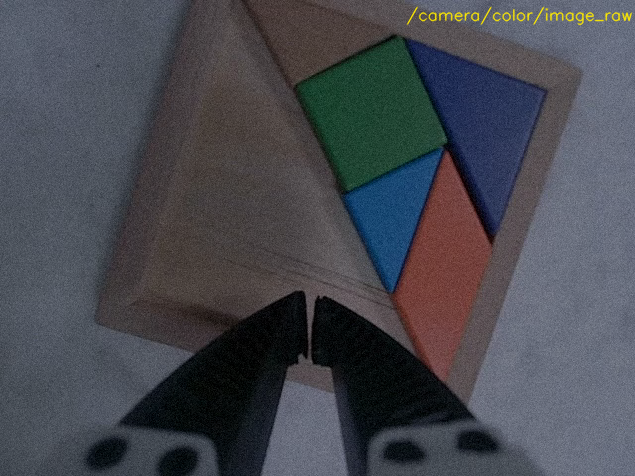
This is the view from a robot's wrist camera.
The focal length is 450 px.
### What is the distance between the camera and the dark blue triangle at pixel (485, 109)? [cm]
13.6 centimetres

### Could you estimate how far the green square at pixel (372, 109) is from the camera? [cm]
13.3 centimetres

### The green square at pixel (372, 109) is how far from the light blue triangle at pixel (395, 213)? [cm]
3.2 centimetres

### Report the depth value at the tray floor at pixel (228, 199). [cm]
14.0 centimetres

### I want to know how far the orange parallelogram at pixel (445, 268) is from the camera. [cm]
13.8 centimetres

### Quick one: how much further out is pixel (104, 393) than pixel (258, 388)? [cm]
4.9 centimetres

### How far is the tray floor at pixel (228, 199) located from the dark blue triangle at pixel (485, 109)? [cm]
8.3 centimetres

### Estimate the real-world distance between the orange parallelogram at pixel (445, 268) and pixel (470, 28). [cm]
7.3 centimetres

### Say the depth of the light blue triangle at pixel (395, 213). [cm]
13.5 centimetres

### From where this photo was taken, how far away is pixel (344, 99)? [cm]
13.3 centimetres

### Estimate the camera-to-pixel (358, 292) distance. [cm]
14.4 centimetres

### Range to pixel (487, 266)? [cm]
14.0 centimetres

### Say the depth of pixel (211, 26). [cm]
13.3 centimetres

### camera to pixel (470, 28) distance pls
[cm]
13.5 centimetres

